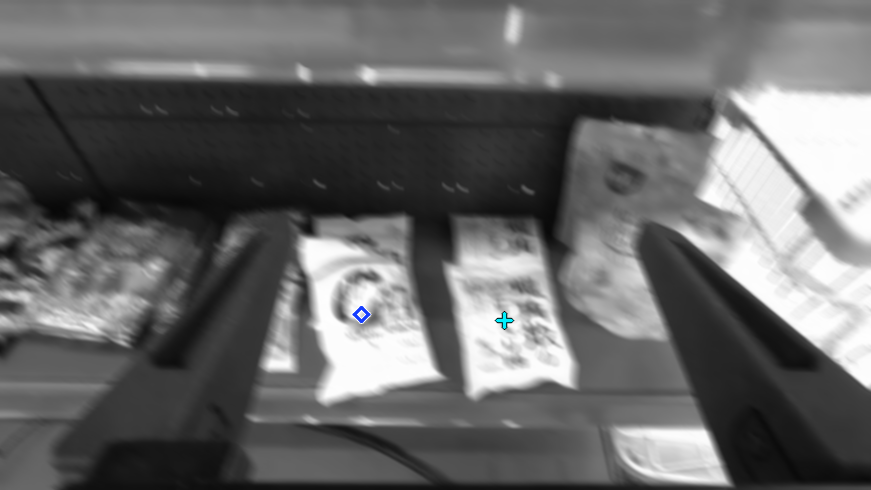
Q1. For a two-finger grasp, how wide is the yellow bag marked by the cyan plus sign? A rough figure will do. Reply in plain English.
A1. The yellow bag marked by the cyan plus sign measures 5 inches across.

